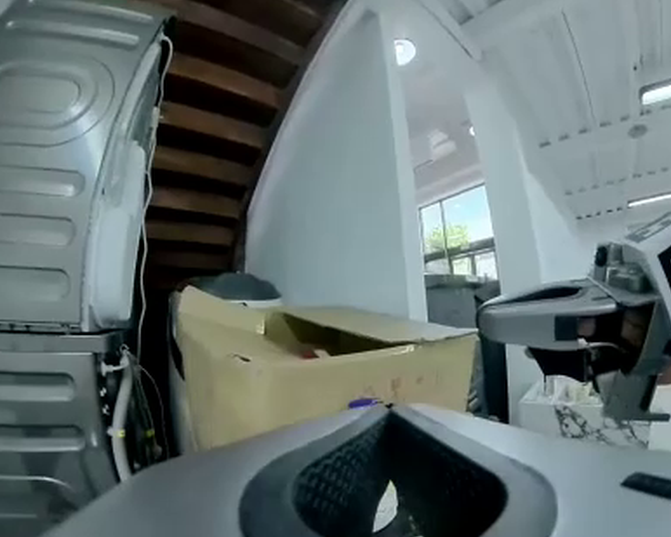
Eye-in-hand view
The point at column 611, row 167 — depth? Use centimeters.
It's about 219 centimeters away.

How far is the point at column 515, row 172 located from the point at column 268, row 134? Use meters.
I'd say 1.49 meters.

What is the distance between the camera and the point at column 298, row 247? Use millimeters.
1429 millimeters.

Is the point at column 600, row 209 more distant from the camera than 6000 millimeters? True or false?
False.

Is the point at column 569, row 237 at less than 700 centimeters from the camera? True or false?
True.

